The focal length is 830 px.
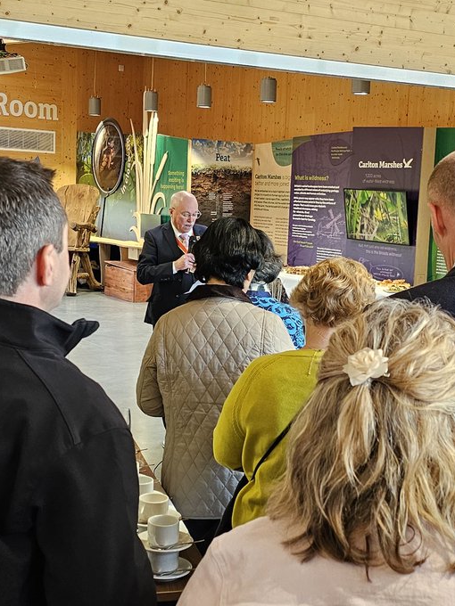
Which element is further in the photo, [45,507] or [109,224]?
[109,224]

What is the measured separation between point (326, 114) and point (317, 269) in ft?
35.5

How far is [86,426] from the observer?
137cm

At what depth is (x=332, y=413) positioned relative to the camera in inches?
44.1

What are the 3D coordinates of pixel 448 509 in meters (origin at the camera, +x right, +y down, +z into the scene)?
(0.28, 0.27, 1.07)

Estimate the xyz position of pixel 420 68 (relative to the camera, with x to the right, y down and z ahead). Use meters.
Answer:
(1.25, -1.53, 5.36)

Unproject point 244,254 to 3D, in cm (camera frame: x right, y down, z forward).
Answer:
(6, -18, 307)

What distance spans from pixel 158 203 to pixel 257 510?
39.9 ft

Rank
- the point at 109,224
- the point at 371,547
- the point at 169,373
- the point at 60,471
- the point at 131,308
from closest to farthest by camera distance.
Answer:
the point at 371,547
the point at 60,471
the point at 169,373
the point at 131,308
the point at 109,224

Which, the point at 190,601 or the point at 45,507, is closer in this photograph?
the point at 190,601

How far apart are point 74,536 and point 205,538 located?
174cm

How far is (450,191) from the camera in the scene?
2019 mm

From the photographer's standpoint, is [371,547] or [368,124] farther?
[368,124]

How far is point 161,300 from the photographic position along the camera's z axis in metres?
5.67

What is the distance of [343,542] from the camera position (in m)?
1.06

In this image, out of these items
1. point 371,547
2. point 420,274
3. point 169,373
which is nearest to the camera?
point 371,547

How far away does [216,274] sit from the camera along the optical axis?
3098 mm

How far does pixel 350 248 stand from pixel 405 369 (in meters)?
10.4

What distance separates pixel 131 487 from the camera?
1.43m

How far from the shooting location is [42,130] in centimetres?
1612

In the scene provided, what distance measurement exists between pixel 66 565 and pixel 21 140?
1547cm

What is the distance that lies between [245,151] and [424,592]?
13.4 metres

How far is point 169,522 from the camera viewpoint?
6.99 ft
